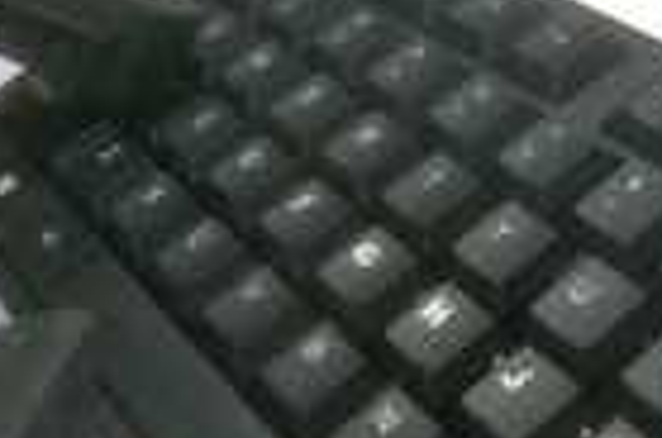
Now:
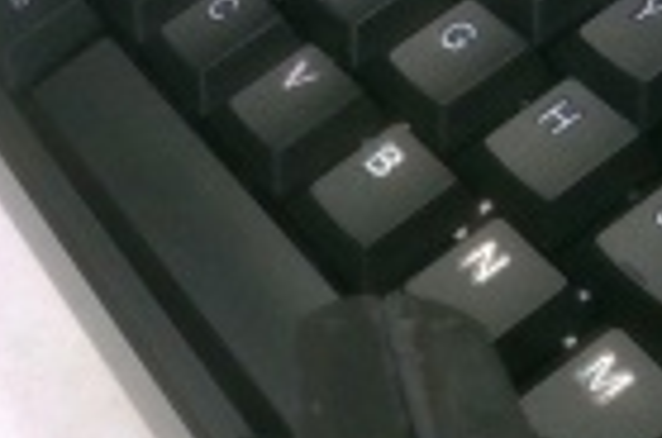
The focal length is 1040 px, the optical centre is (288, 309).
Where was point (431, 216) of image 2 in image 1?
[353, 385]
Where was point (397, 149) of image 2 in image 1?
[323, 341]
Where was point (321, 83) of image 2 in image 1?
[270, 294]
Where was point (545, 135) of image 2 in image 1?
[427, 326]
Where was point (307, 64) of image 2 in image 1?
[259, 280]
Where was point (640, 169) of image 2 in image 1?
[498, 347]
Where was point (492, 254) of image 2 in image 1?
[390, 414]
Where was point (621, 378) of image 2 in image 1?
out of view
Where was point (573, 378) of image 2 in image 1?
out of view
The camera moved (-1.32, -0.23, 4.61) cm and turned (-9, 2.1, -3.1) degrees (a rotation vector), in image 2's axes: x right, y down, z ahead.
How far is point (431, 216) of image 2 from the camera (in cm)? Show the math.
Match in image 1: (353, 385)
Lens distortion: small
Without the rotation = (353, 385) rotated by (9, -2.1, 3.1) degrees = (315, 224)
Parallax in x = 315 - 431 = -116 px
Pixels from centre = 315 - 288 = 27 px
Depth = (focal length × move right - pixels from centre × move ahead) / parallax = (1040 × (-1.32) - 27 × 4.61) / (-116) = (-1372.8 - 124.47) / (-116) = -1497.27 / (-116) = 12.9 cm
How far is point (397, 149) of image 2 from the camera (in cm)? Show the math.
Match in image 1: (323, 341)
Lens distortion: small
Without the rotation = (323, 341) rotated by (9, -2.1, 3.1) degrees = (288, 178)
Parallax in x = 288 - 397 = -109 px
Pixels from centre = 288 - 288 = 0 px
Depth = (focal length × move right - pixels from centre × move ahead) / parallax = (1040 × (-1.32) - 0 × 4.61) / (-109) = (-1372.8 - 0) / (-109) = -1372.8 / (-109) = 12.6 cm
